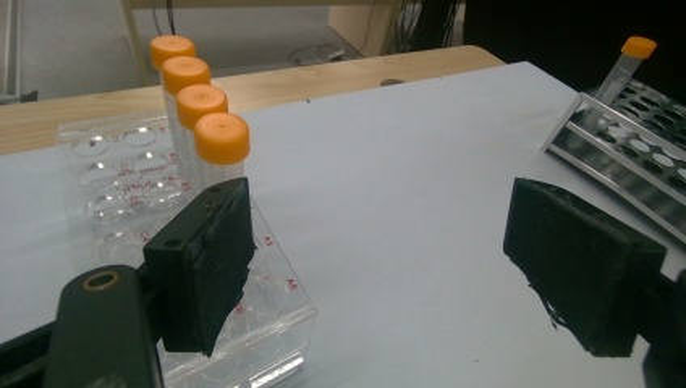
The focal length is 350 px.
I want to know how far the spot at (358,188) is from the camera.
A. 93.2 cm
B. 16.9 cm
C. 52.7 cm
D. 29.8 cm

D.

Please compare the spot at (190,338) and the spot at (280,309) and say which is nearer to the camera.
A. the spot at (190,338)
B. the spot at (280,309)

A.

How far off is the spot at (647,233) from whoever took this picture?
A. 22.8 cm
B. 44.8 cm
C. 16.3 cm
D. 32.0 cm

D.

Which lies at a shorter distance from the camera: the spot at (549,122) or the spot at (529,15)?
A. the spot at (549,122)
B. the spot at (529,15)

A.

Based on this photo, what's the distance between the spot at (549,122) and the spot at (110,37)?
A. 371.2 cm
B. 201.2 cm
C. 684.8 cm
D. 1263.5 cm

B.

